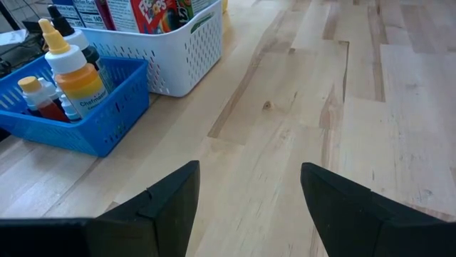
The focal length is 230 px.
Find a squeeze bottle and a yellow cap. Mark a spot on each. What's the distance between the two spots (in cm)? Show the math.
Squeeze bottle: pixel (78, 81), depth ≈ 20.3 cm
Yellow cap: pixel (59, 46), depth ≈ 18.9 cm
Gap across the image ≈ 2.6 cm
Depth gap = 20.3 - 18.9 = 1.4 cm
Straight-line distance = √(gap across the image² + depth gap²) = √(2.6² + 1.4²) = 3.0 cm
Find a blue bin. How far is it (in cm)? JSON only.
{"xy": [90, 136], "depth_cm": 20.6}
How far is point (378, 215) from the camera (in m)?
0.060
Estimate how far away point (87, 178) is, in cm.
21.7
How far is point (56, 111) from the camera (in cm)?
25.4
